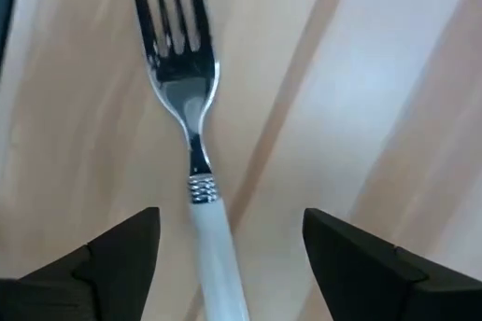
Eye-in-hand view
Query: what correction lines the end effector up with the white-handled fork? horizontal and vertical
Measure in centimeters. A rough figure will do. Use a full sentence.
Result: For a straight-on approach to the white-handled fork, shift the end effector 2 centimetres to the left and 5 centimetres up.
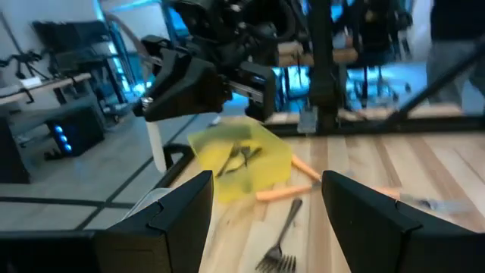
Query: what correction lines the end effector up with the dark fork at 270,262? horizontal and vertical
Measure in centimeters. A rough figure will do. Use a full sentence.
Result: For a straight-on approach to the dark fork at 270,262, shift the end effector 3 centimetres to the right and 23 centimetres down.
